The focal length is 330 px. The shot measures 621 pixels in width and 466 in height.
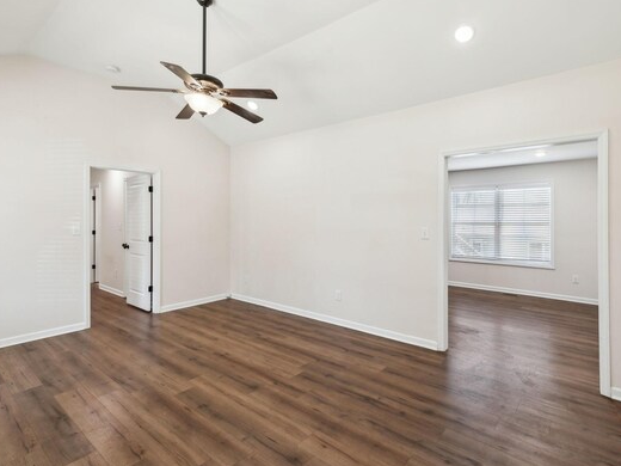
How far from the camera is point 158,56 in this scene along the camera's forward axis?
12.2 ft

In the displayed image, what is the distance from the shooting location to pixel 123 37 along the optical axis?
11.2 feet

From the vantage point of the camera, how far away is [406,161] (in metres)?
3.59

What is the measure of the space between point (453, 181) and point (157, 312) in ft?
19.8

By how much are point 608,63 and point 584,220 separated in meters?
3.87

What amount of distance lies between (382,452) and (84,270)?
13.4 feet

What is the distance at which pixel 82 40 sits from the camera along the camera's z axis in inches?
138

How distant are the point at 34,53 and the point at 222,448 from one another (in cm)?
449

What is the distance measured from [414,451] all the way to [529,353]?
215 centimetres

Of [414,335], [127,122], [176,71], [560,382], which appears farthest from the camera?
[127,122]

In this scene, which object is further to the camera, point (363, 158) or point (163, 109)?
point (163, 109)

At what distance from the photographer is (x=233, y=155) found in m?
5.74

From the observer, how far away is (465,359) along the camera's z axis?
10.5ft

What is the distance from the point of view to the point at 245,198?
219 inches

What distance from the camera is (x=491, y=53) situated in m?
2.65

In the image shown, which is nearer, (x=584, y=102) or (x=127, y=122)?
(x=584, y=102)

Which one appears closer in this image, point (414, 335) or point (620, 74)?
point (620, 74)

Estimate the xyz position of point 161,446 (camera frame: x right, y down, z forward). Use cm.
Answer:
(-89, 129, 209)

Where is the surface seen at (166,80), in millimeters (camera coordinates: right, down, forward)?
(-1803, -1925, 4275)

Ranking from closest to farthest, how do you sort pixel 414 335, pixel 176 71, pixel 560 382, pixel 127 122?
pixel 176 71 < pixel 560 382 < pixel 414 335 < pixel 127 122

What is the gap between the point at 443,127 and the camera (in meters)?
3.29

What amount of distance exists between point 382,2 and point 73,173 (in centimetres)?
397

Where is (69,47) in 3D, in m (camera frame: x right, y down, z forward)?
(-2.55, -1.98, 3.66)
